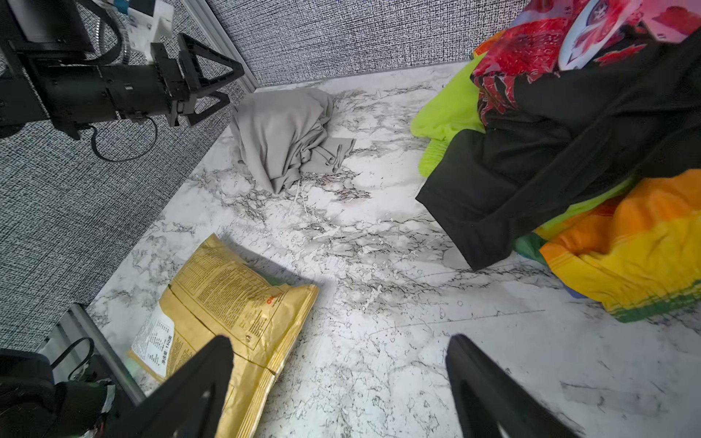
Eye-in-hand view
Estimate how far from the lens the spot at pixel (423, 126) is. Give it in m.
0.33 metres
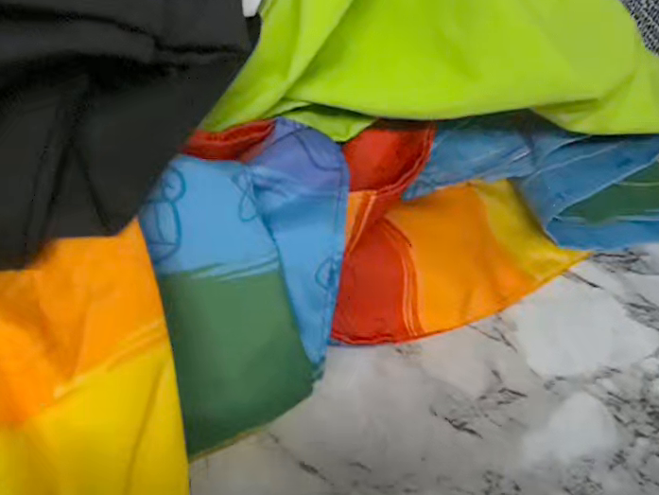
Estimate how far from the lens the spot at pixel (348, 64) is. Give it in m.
0.19 metres
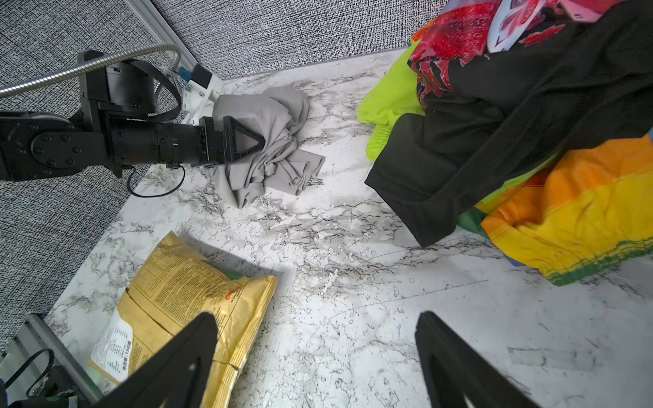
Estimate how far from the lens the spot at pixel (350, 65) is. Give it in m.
0.52 metres
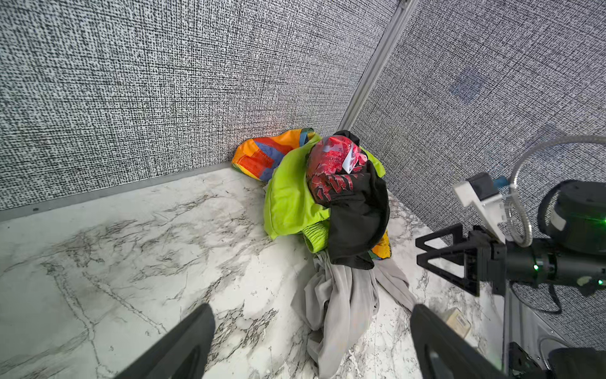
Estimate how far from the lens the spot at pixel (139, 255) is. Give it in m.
0.32 metres
